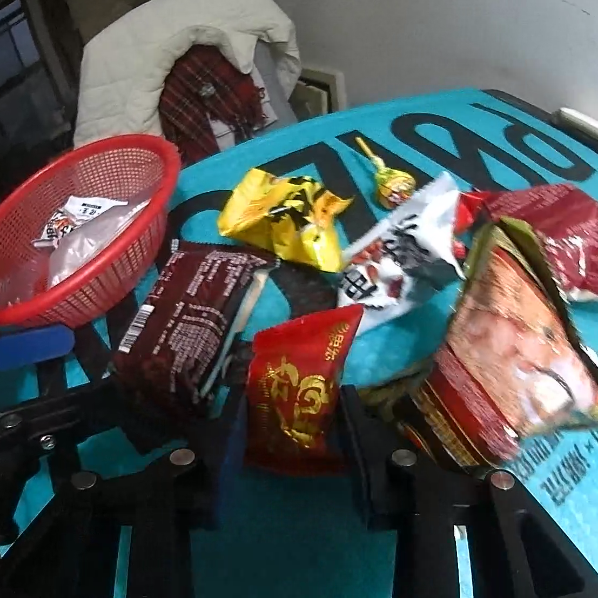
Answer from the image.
**If you traced a finger across the picture starting from its right side, would it hit the lollipop after the dark brown packet at (x=193, y=327)?**
No.

**If you rotated this photo by 180 degrees, would the large orange-red packet at (x=517, y=348) be the higher of the two, compared with the yellow packet at (x=290, y=219)?**
Yes.

**If a background remover erased everything farther away than the nearer of the yellow packet at (x=290, y=219) and the large orange-red packet at (x=517, y=348), would the yellow packet at (x=290, y=219) be erased?**
Yes.

**If the box drawn around the lollipop is expanded until it covers the dark brown packet at (x=193, y=327) too, which vertical edge of the box stays where it was, the left or right one?**
Right.

**If the photo is cropped starting at the upper edge, would the yellow packet at (x=290, y=219) be removed before the large orange-red packet at (x=517, y=348)?**
Yes.

**After turning this image 90 degrees to the right, is the large orange-red packet at (x=517, y=348) in the top or bottom half?**
Bottom.

